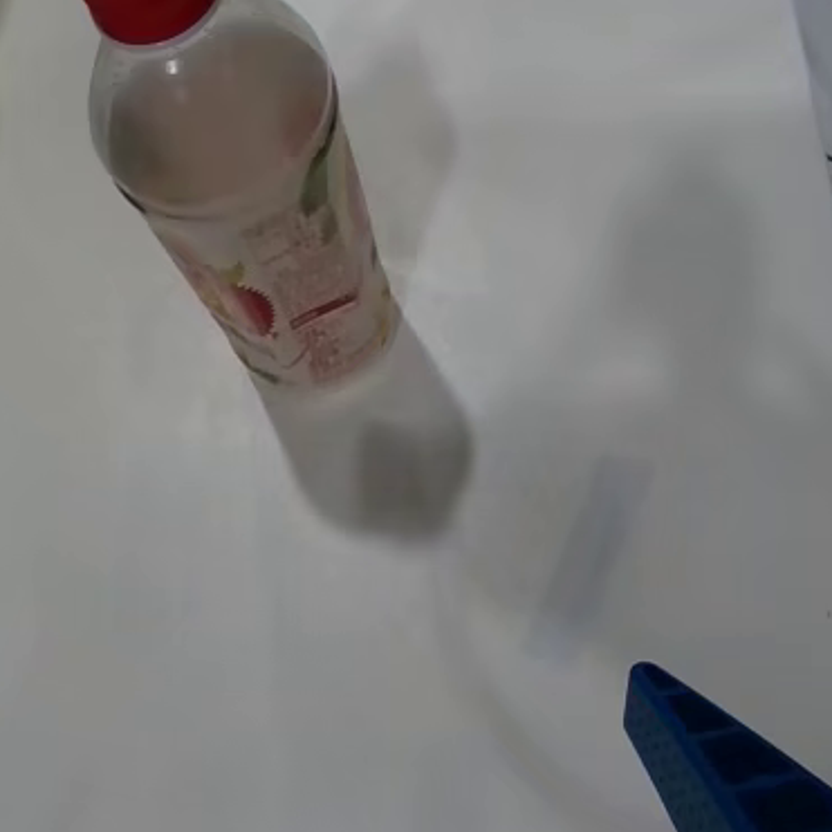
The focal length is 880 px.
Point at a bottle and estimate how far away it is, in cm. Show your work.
Position in the image: (232, 133)
Opposite edges: (99, 154), (335, 91)
Size in pixels = √((335 − 99)² + (154 − 91)²) = 244 px
Real size ≈ 6.5 cm
Depth = focal length × real size ÷ size in pixels = 880 × 6.5 ÷ 244 = 23.4 cm
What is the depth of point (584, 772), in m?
0.30
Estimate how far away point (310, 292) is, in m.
0.29
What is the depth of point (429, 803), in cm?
31.2
